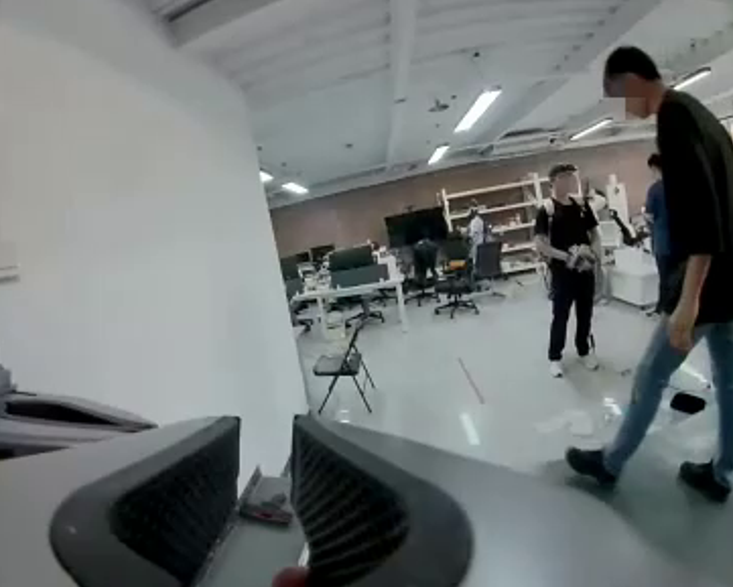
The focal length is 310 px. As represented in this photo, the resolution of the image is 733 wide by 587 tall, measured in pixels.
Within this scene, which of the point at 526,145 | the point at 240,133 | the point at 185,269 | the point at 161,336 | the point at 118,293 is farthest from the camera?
the point at 526,145

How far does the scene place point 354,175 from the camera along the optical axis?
472.8 centimetres

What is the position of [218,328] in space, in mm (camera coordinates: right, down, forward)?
(-690, 176, 1328)

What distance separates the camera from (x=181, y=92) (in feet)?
3.818

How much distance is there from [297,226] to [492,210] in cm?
339.3

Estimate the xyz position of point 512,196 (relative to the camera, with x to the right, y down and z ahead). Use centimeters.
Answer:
(267.1, -166.5, 535.8)

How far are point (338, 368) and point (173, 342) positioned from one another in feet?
5.608

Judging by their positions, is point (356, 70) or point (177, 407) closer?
point (177, 407)

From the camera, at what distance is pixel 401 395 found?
2855 millimetres

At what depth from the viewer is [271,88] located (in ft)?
7.117

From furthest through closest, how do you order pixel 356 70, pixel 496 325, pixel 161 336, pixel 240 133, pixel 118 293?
1. pixel 496 325
2. pixel 356 70
3. pixel 240 133
4. pixel 161 336
5. pixel 118 293

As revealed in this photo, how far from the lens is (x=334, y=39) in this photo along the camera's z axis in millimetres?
1762

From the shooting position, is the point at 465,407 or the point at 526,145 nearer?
the point at 465,407

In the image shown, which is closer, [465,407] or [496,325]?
[465,407]

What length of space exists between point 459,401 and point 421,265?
309.5 cm

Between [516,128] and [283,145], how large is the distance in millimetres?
3925

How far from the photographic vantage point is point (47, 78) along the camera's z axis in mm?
436

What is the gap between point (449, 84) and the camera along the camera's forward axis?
2.933 meters

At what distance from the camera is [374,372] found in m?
3.342

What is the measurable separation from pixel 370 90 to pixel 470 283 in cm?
338.2

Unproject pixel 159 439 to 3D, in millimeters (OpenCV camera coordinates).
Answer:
(-57, 45, 71)

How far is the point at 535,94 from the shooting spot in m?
3.465

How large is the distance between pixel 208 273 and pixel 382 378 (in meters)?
2.313
